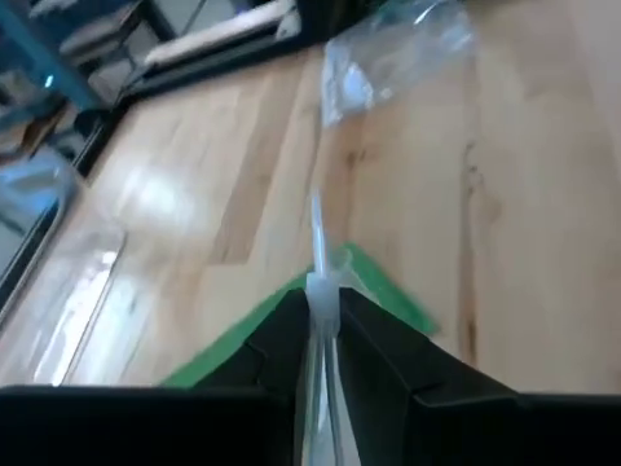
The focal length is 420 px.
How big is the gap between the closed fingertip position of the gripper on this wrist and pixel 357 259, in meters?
0.21

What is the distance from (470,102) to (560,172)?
0.11 m

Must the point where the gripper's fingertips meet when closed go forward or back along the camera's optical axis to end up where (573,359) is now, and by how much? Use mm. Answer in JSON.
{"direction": "forward", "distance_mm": 119}

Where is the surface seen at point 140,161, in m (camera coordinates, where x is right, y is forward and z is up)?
(-0.224, 0.535, 0.094)

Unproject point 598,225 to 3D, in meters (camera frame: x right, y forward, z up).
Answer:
(0.174, 0.266, 0.004)

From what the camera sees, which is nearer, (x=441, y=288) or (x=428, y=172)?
(x=441, y=288)

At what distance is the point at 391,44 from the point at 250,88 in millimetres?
185

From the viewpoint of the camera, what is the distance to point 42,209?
1.542ft

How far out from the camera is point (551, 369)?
229 millimetres

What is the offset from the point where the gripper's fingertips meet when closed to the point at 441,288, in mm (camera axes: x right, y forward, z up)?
(83, 169, -16)

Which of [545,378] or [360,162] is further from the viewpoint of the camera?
[360,162]

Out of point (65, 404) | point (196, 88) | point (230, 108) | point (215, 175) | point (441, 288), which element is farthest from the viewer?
point (196, 88)

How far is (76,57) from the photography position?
1533mm

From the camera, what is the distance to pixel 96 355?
0.36m

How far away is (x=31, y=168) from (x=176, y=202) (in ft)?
0.49

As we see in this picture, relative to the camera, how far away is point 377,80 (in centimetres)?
43.0

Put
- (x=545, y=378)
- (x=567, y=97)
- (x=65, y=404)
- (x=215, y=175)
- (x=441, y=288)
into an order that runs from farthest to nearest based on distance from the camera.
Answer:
1. (x=215, y=175)
2. (x=567, y=97)
3. (x=441, y=288)
4. (x=545, y=378)
5. (x=65, y=404)

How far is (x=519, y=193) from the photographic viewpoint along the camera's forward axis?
0.983ft

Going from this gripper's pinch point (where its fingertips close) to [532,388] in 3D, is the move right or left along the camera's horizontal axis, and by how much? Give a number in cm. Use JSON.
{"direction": "right", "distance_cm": 11.4}

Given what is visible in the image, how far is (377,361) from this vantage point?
0.235 feet

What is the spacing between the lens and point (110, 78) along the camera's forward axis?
1604 millimetres

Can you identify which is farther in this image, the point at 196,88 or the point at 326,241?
the point at 196,88

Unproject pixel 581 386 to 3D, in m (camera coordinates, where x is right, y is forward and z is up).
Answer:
(0.136, 0.220, -0.077)

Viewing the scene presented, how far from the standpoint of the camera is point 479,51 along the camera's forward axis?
0.41 meters

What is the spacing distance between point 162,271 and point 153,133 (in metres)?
0.26

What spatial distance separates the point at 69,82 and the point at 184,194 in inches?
42.93

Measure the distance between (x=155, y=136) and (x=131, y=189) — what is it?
3.94 inches
